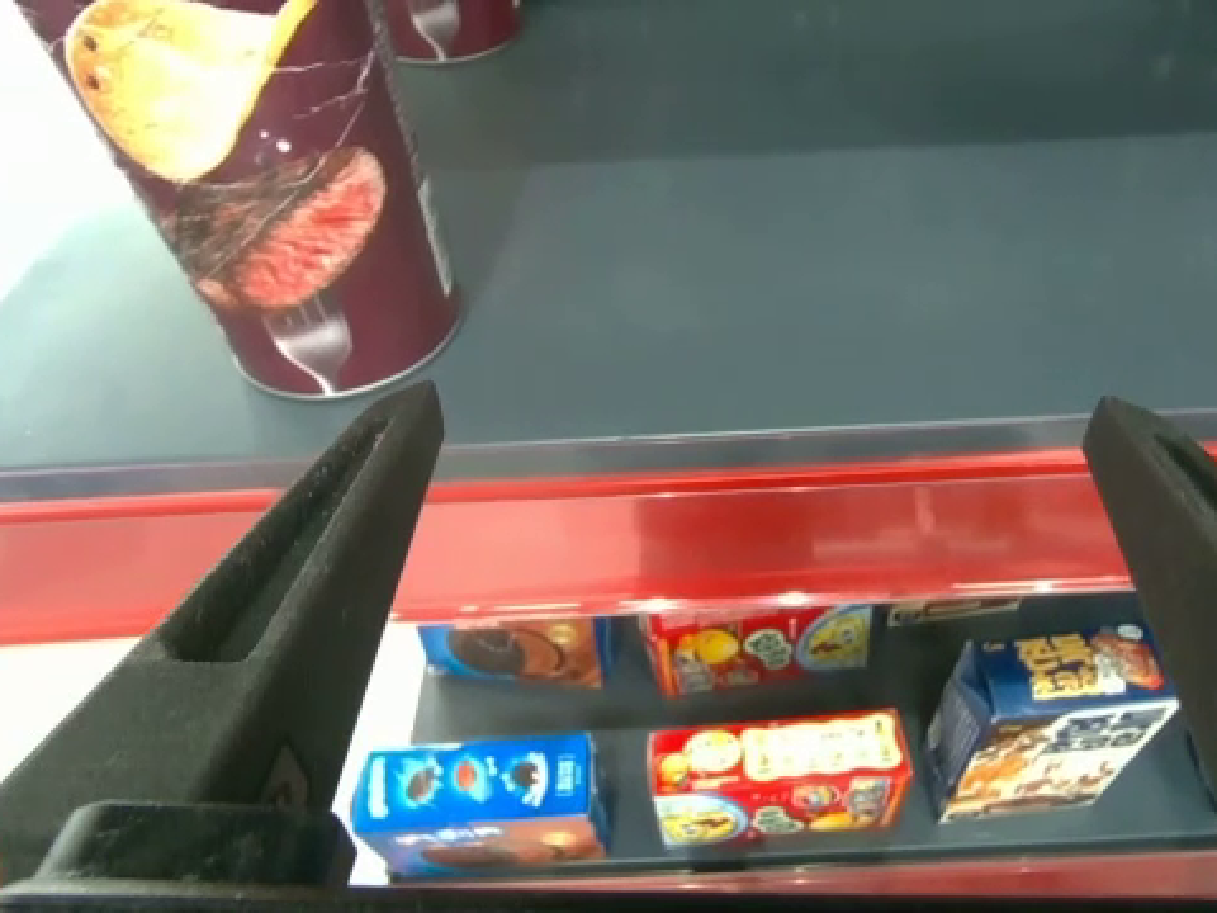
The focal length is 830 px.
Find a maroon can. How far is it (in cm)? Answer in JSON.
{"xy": [231, 90], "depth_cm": 16.9}
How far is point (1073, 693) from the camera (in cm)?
43.2
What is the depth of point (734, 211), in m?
0.275
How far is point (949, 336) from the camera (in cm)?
23.4
